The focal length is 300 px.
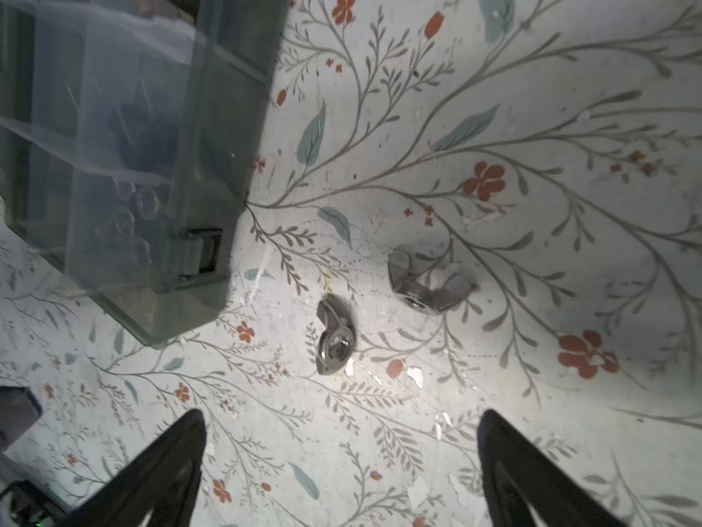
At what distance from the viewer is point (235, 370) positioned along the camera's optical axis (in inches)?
8.00

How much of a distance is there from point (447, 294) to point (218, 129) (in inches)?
5.19

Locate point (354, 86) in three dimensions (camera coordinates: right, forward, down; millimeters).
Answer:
(2, 147, -84)

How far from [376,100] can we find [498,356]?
12.5cm

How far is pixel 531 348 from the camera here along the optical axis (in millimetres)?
127

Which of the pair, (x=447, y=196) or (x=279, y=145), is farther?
(x=279, y=145)

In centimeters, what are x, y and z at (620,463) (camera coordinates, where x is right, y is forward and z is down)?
(10.4, 11.9, 7.2)

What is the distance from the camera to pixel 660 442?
0.372 feet

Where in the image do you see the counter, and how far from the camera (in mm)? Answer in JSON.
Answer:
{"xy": [574, 137], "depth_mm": 114}

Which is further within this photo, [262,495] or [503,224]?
[262,495]

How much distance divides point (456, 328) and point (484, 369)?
0.02 metres

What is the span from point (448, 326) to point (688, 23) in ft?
0.42

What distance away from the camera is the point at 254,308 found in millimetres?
190

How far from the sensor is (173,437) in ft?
0.25

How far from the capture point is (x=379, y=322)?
0.509ft

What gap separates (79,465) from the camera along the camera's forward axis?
322mm

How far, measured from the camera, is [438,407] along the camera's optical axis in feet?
0.48

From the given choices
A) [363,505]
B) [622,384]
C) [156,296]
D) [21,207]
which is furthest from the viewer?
[21,207]
